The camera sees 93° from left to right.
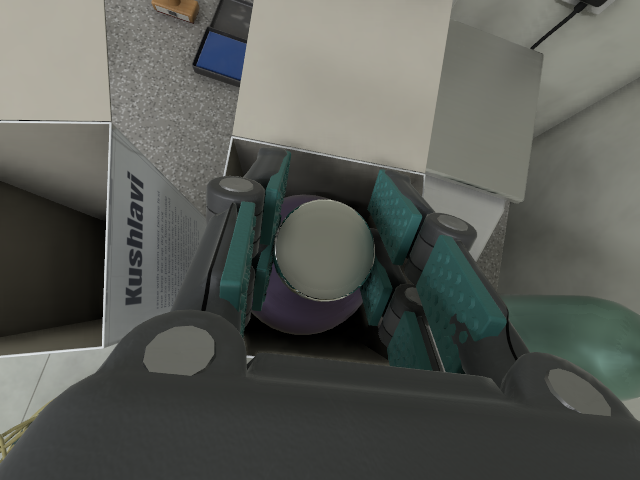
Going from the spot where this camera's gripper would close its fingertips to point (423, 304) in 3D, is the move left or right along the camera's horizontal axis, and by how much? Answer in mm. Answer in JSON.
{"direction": "right", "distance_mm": 28}

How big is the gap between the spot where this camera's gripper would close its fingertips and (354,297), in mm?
58

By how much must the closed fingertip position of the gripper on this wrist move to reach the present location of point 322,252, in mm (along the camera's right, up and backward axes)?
(-2, -10, 9)

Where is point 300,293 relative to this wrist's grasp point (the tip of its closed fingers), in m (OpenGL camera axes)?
(-0.010, -0.025, 0.013)

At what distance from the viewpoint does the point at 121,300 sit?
14.9cm

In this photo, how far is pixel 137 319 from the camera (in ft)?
0.542

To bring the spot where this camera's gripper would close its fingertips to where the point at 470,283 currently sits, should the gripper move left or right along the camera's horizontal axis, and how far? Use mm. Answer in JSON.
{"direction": "right", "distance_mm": 31}

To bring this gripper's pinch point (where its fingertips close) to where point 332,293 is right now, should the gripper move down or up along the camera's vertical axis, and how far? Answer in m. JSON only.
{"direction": "down", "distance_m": 0.025}

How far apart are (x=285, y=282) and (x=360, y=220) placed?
0.129ft

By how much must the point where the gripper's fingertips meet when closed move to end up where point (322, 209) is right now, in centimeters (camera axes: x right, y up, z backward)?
(-0.2, 0.8, 0.7)

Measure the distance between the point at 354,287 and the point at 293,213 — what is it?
0.038 metres

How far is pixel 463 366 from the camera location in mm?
63

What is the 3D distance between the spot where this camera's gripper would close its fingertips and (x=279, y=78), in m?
0.088

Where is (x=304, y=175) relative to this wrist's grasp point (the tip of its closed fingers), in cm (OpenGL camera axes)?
(-1.2, 3.6, -6.3)

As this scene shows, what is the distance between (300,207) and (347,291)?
0.125 feet

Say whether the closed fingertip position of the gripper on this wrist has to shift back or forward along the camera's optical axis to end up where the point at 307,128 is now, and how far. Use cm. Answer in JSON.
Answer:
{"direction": "forward", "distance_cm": 3.1}

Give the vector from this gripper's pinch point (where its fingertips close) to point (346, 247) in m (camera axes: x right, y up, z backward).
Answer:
(0.008, -0.008, 0.007)

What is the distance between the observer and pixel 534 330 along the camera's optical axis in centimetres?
29.1

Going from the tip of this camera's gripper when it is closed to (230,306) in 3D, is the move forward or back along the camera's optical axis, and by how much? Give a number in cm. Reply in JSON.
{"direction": "back", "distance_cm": 7.6}

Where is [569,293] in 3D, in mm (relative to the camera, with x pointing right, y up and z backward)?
(438, -94, -532)
